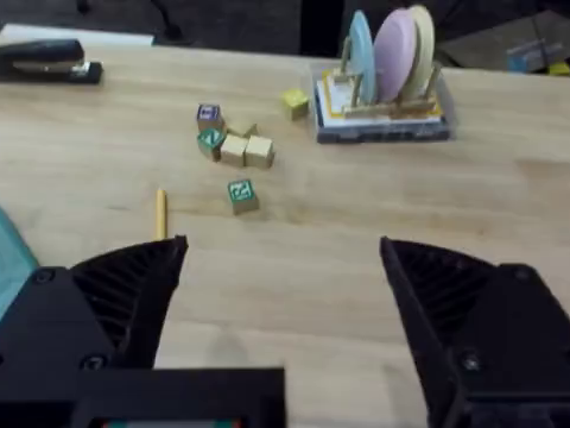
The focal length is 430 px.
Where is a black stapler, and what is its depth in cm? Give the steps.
Position in the image: (43, 61)
Edges: (38, 41), (38, 82)
Size in pixels = 82 - 41 = 41 px
Real size ≈ 6.4 cm
Depth = focal length · real size / size in pixels = 430 · 6.4 / 41 = 67.1 cm
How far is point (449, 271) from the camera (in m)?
0.147
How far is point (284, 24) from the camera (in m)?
2.094
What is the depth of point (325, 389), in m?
0.443
